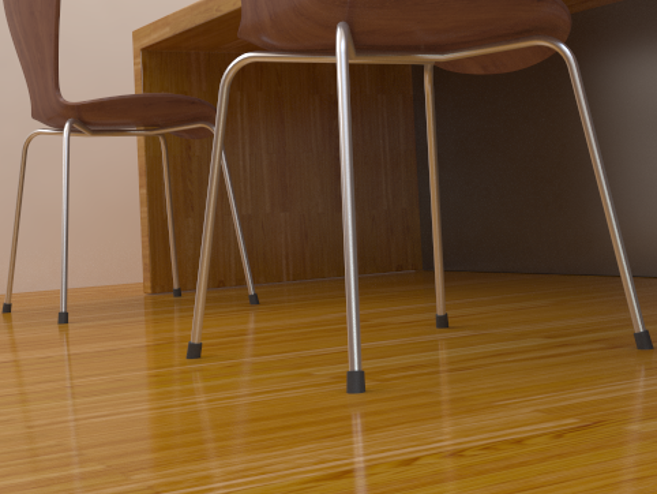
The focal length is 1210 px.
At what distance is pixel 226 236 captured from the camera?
2.88m

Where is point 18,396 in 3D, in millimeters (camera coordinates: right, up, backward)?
(-311, -149, -1269)

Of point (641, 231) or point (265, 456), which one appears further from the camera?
point (641, 231)

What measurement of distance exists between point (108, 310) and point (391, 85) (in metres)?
1.05

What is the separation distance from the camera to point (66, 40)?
3.29 m

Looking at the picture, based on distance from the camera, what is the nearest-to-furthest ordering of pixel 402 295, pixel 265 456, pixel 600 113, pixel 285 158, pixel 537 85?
pixel 265 456 < pixel 402 295 < pixel 600 113 < pixel 537 85 < pixel 285 158

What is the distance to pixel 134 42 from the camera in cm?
280

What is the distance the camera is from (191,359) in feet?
4.89

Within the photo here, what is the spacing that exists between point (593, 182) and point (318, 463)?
1.77 m

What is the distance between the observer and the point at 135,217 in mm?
3378

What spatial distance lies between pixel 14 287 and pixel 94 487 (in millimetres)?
2509

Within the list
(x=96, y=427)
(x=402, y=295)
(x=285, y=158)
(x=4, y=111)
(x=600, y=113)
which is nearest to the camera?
(x=96, y=427)

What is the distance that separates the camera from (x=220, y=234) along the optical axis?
287cm

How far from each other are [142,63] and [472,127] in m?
0.79

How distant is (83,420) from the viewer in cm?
108

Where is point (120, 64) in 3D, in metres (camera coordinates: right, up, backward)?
(-0.57, 0.50, -3.35)

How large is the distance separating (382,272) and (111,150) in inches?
33.2

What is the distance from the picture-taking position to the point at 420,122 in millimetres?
3085

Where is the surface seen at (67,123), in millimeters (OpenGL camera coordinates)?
(-470, 224, -2217)

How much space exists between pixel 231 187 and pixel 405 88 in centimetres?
91

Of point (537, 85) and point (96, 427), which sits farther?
point (537, 85)

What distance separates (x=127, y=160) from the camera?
337 centimetres

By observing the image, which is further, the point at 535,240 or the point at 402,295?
the point at 535,240
